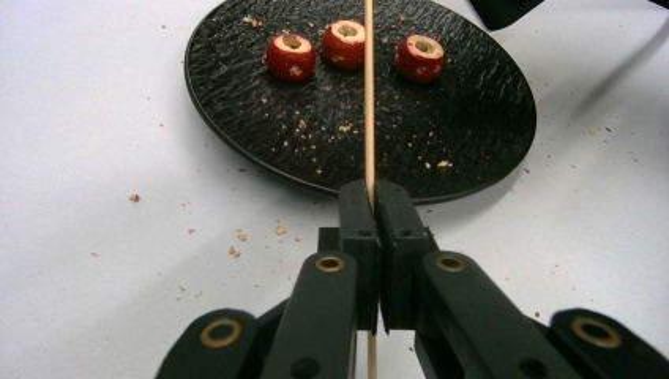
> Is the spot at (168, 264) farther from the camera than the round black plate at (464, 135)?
no
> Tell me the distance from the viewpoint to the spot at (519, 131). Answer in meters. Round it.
0.19m
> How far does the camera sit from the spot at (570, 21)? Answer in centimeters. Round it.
34cm
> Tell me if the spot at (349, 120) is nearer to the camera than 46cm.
yes
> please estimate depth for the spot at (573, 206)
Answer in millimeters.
192mm
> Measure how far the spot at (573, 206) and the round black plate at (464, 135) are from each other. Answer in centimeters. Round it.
7cm
